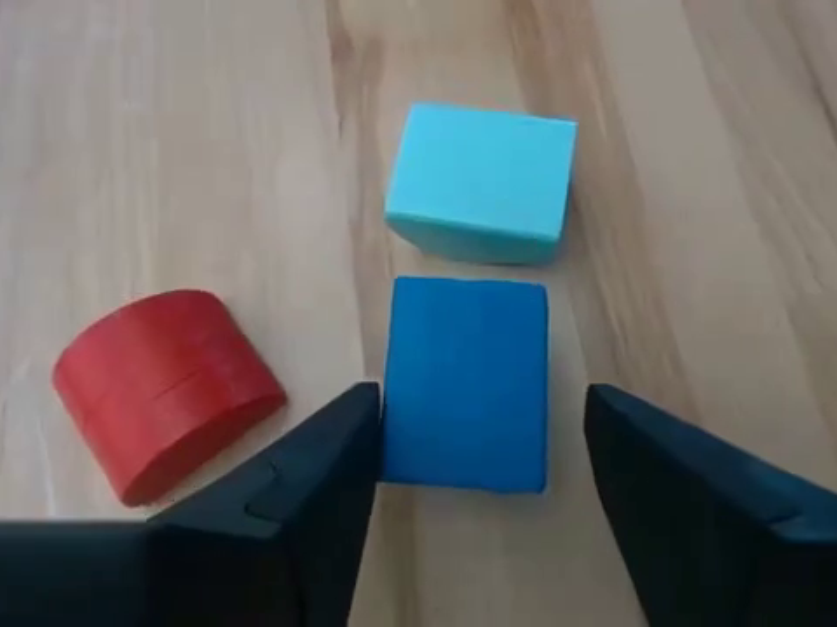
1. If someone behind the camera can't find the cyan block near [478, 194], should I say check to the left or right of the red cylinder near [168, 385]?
right
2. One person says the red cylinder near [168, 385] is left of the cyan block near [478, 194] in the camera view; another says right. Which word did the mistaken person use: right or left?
right
